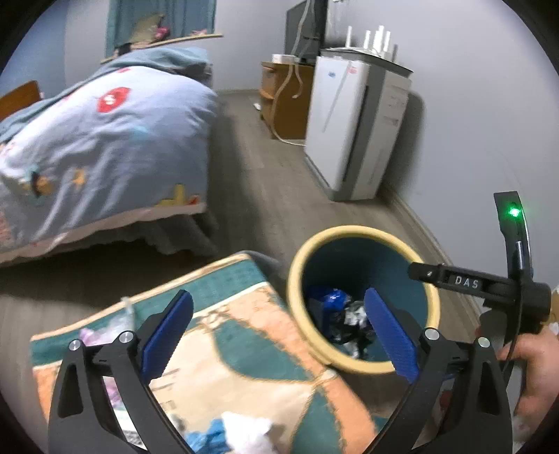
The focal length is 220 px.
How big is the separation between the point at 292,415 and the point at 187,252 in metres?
0.55

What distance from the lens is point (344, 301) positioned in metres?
0.41

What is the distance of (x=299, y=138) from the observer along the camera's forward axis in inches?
51.10

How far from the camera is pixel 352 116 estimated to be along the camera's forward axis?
62.1 cm

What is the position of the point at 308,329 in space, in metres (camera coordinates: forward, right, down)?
(0.246, 0.035, 0.123)

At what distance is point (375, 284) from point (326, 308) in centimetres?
12.7

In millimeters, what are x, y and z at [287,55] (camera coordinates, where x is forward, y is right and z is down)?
(916, 44, -989)

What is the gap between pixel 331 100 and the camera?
27.86 inches

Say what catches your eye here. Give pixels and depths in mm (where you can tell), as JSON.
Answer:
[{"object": "patterned mat", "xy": [245, 349], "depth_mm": 250}, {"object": "clear plastic bag", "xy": [119, 321]}, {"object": "white crumpled wad", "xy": [248, 433]}]

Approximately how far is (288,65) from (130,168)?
1095mm

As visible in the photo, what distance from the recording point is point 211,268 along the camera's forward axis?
0.33 m

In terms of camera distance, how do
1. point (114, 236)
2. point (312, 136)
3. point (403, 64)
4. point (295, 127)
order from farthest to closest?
point (295, 127)
point (312, 136)
point (403, 64)
point (114, 236)

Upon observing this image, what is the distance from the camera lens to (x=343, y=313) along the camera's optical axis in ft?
1.35

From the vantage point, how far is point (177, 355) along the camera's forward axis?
23.2 cm

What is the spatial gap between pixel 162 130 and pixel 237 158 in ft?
2.74

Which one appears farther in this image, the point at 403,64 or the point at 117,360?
the point at 403,64

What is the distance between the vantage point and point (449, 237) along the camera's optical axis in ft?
1.94

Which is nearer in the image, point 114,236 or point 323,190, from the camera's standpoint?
point 114,236
